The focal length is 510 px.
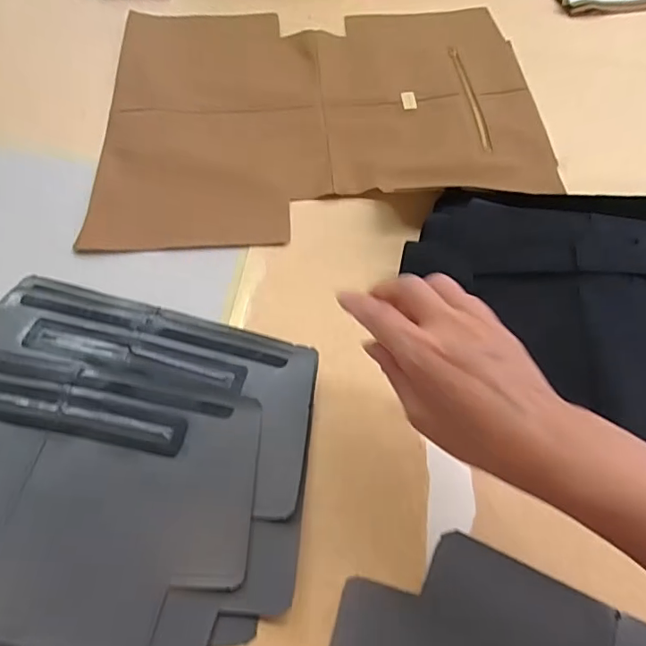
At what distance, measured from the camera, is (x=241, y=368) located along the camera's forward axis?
0.39 m

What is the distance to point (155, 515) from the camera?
1.080 feet

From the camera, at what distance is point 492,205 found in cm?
42.0

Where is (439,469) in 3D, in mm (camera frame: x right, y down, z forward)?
(81, 102, 356)

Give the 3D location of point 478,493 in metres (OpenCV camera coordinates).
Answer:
(0.106, 0.116, 0.347)

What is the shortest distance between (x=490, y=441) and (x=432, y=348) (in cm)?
5.7

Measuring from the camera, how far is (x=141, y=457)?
344 mm

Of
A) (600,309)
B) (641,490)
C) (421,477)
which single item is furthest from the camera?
(600,309)

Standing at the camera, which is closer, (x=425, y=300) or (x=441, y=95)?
(x=425, y=300)

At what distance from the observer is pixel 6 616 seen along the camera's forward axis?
299mm

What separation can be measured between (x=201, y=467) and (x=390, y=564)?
13.9cm

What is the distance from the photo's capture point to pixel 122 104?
529 millimetres

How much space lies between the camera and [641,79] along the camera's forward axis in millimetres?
598

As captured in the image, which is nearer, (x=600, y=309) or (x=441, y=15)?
(x=600, y=309)

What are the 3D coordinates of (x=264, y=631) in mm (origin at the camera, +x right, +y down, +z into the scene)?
(-35, 184, 305)

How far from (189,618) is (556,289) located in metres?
0.34

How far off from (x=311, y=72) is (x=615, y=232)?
0.36m

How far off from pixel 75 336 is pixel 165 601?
204mm

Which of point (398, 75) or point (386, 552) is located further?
point (398, 75)

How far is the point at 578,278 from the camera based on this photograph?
1.316ft

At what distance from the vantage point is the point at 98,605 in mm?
303

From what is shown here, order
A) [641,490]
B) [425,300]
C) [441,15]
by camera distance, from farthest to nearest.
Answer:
[441,15] → [425,300] → [641,490]

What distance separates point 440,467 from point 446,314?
12.6 cm
